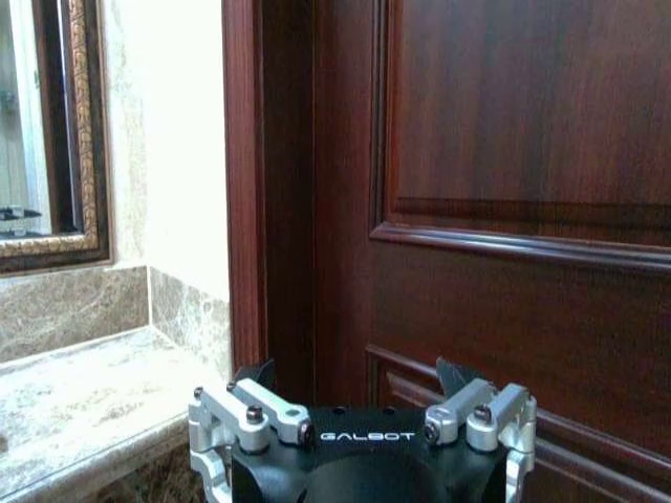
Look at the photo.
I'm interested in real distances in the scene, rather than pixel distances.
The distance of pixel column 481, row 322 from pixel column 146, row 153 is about 77.3 cm.
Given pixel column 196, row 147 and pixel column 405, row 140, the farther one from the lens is pixel column 196, row 147.
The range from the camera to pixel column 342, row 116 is 52.1 cm.
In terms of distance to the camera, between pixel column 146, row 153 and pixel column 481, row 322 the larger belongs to pixel column 146, row 153.
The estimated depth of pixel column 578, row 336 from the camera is 33.6 cm.
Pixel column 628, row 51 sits 29.8 cm from the camera.
